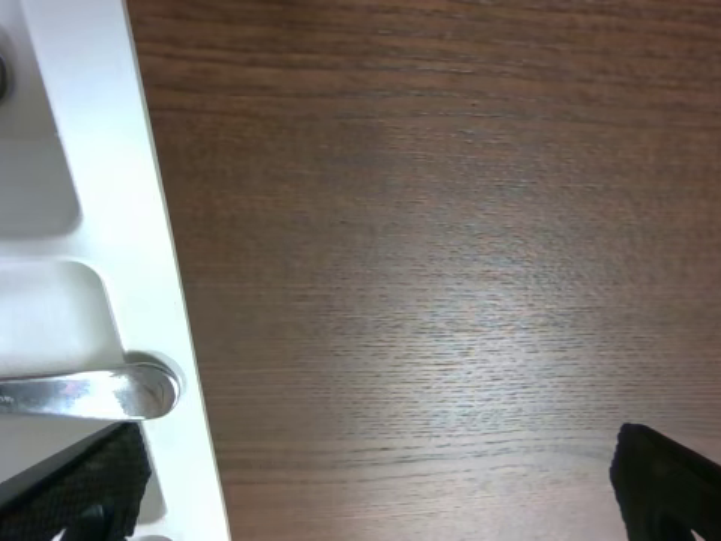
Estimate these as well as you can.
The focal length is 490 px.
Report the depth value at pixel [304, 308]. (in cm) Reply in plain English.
Looks like 18.4 cm.
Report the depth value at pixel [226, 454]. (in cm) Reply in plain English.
Looks like 21.5 cm.
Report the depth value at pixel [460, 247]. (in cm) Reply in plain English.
Looks like 17.9 cm.
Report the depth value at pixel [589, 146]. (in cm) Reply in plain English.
Looks like 16.6 cm.
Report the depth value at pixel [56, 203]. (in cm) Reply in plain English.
Looks like 11.6 cm.
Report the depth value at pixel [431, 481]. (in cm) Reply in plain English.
Looks like 23.8 cm.
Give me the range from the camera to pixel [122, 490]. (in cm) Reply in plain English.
8.9 cm from the camera.
